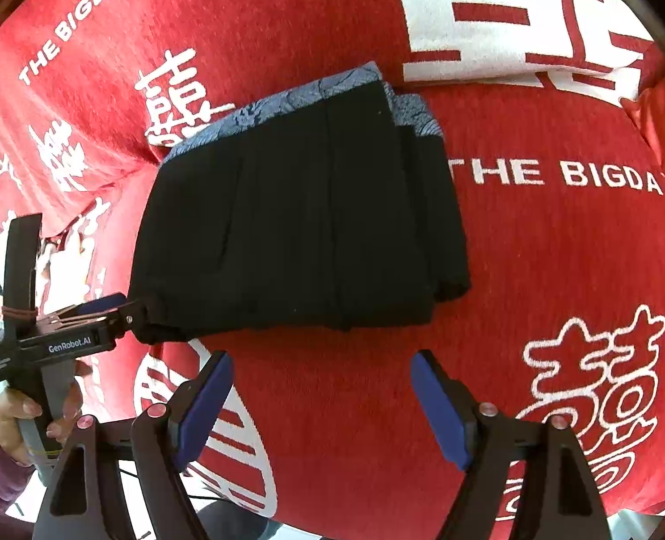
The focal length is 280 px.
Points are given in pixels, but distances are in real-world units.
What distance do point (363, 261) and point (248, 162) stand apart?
12.3 cm

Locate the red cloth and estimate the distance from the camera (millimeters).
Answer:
(552, 254), 153 millimeters

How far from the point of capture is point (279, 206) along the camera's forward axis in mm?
167

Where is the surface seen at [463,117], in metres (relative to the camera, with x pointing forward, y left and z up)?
(0.203, -0.120, 0.140)

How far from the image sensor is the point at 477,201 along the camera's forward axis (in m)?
0.184

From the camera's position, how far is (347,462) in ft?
0.573

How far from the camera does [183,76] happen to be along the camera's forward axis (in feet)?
0.737

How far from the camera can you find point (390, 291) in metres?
0.132

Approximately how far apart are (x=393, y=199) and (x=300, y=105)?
113 millimetres

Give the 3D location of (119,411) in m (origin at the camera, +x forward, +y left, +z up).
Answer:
(0.309, 0.354, -0.233)

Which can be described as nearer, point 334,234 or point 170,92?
point 334,234

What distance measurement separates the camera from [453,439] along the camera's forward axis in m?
0.066

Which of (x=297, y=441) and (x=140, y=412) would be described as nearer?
(x=297, y=441)

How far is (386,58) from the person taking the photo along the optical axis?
19.2cm

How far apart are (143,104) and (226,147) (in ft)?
0.767

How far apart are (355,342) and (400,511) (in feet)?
0.497

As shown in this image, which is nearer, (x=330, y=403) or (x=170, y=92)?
(x=330, y=403)

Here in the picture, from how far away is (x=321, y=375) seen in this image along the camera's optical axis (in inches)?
7.73
